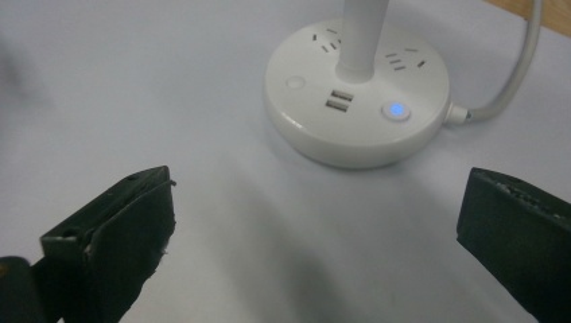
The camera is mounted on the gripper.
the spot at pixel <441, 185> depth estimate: 17 centimetres
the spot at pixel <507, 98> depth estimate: 19 centimetres
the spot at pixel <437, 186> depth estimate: 17 centimetres
